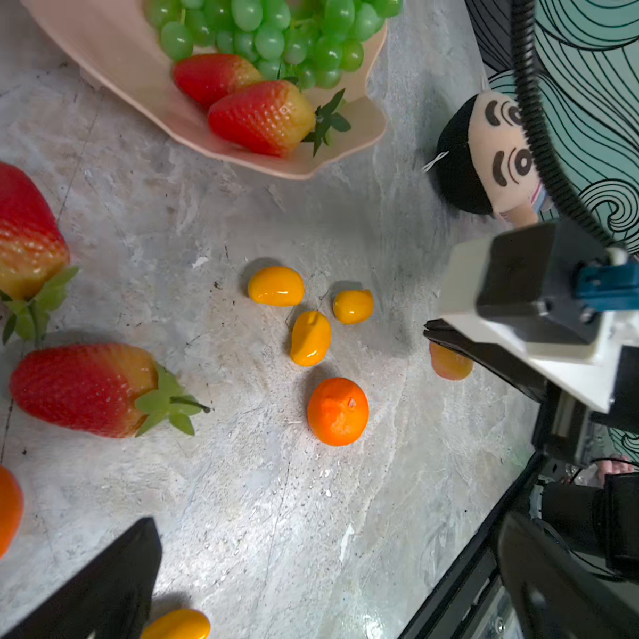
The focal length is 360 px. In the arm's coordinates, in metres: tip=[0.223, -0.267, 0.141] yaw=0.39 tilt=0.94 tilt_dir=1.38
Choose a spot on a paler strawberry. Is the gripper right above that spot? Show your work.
Paler strawberry: at (3, 245)
Going straight down, the gripper lands at: (186, 480)
Offset right in the picture ≈ -0.090 m
Offset up in the picture ≈ 0.090 m
Picture right, in the arm's axes = (cos(yaw), sin(yaw)) = (cos(0.39), sin(0.39)) = (0.925, 0.380)
Picture up, in the arm's axes = (-sin(yaw), cos(yaw)) = (-0.380, 0.925)
Move = offset right · picture right + offset up · picture up = -0.090 · (0.925, 0.380) + 0.090 · (-0.380, 0.925) = (-0.117, 0.049) m
Target = tip + move = (0.223, -0.267) + (-0.117, 0.049) = (0.106, -0.218) m
Distance to move = √((-0.117)² + 0.049²) = 0.127 m
Lined up (within 0.02 m)? 0.127 ≥ 0.02, so no
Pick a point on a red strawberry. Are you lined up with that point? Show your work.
Red strawberry: at (209, 76)
Going straight down, the gripper lands at: (186, 480)
Offset right in the picture ≈ -0.020 m (measured in the arm's xy plane; from this camera angle, the point appears right of the landing spot)
Offset up in the picture ≈ 0.215 m
Picture right, in the arm's axes = (cos(yaw), sin(yaw)) = (cos(0.39), sin(0.39)) = (0.925, 0.380)
Picture up, in the arm's axes = (-sin(yaw), cos(yaw)) = (-0.380, 0.925)
Move = offset right · picture right + offset up · picture up = -0.020 · (0.925, 0.380) + 0.215 · (-0.380, 0.925) = (-0.100, 0.191) m
Target = tip + move = (0.223, -0.267) + (-0.100, 0.191) = (0.123, -0.076) m
Distance to move = √((-0.100)² + 0.191²) = 0.216 m
Lined up (within 0.02 m)? 0.216 ≥ 0.02, so no
